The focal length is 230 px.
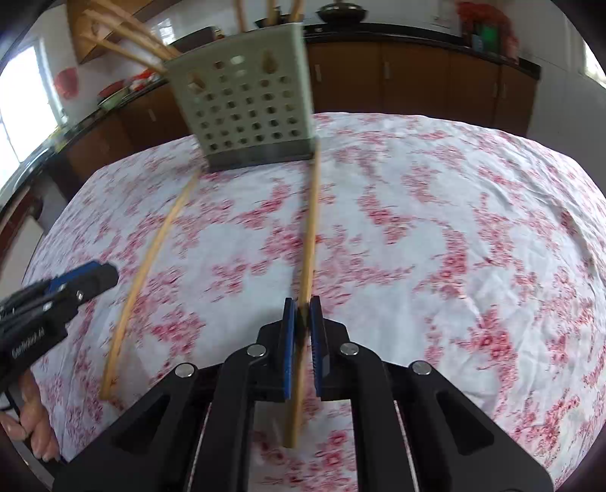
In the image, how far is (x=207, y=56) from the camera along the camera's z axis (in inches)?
5.28

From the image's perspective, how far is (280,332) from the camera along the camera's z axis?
0.091 meters

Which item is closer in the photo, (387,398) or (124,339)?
(387,398)

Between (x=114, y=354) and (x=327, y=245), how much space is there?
174 millimetres

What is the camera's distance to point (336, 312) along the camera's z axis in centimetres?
12.2

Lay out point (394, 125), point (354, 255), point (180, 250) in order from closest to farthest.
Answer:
point (354, 255)
point (180, 250)
point (394, 125)

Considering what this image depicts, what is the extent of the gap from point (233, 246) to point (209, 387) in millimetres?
110

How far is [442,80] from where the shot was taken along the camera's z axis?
0.862m

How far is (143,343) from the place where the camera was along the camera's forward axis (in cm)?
12.0

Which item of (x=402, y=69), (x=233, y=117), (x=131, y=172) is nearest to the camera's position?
(x=233, y=117)

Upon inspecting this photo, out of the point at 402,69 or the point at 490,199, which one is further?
the point at 402,69

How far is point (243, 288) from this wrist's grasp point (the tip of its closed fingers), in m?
0.040

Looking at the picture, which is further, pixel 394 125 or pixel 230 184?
pixel 394 125

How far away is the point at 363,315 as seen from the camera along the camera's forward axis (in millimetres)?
118

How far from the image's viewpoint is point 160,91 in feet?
3.447

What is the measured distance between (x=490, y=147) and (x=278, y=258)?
0.310 meters

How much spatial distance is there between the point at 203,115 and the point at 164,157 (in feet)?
0.563

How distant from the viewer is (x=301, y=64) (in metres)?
0.150

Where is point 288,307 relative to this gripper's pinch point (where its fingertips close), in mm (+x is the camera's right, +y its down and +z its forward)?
(-8, -8, -22)

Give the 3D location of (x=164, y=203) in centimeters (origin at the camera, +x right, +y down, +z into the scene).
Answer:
(-14.7, -4.5, 21.6)

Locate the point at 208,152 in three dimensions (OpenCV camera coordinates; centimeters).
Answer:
(-10.1, -10.0, 22.1)

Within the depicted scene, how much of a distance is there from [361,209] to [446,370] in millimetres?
123

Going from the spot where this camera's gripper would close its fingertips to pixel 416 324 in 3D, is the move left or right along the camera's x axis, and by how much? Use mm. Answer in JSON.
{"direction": "right", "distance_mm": 60}

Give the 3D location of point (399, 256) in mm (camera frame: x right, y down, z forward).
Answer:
(60, 7, 138)

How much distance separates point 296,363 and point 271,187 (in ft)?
0.483

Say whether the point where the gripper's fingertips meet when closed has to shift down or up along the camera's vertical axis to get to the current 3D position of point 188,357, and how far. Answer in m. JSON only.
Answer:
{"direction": "down", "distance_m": 0.029}

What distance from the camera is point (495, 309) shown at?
0.332ft
